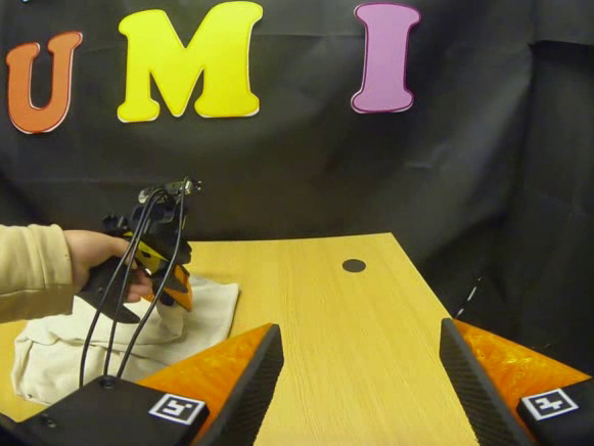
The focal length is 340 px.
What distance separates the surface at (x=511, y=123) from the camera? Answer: 29.0 in
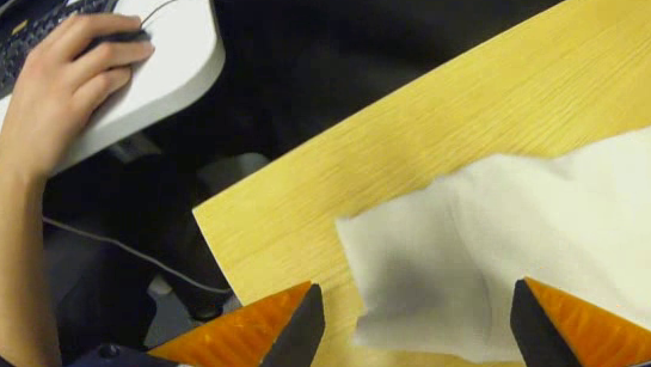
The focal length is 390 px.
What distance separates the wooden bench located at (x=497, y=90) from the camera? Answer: 8.4 in
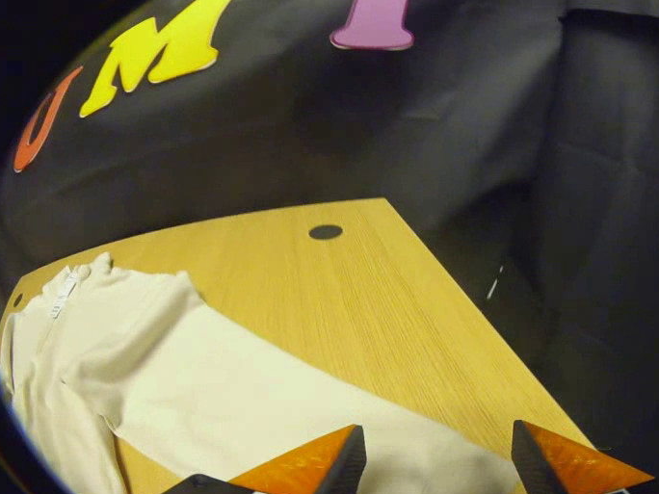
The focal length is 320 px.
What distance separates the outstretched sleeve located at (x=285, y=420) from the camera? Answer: 8.3 in
